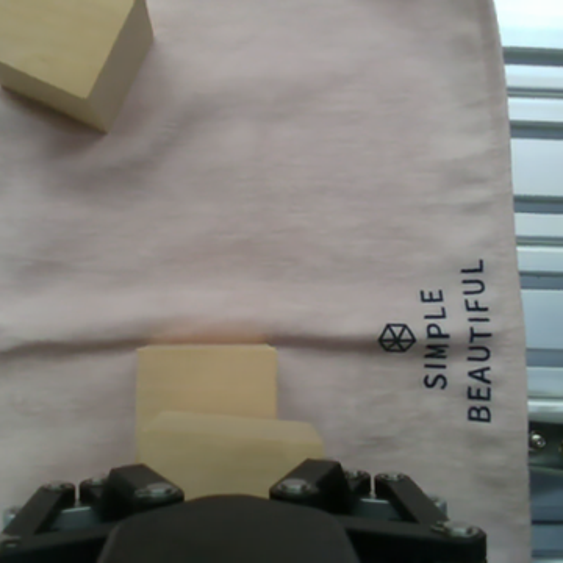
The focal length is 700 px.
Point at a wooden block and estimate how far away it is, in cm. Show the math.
Position in the image: (211, 380)
Opposite edges: (136, 388), (275, 386)
Apparent span = √((275 − 136)² + (388 − 386)²) = 139 px
True span ≈ 5.9 cm
Depth = focal length × true span / apparent span = 700 × 5.9 / 139 = 29.7 cm
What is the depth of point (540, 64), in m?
0.380
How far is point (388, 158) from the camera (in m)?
0.369
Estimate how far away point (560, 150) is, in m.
0.377
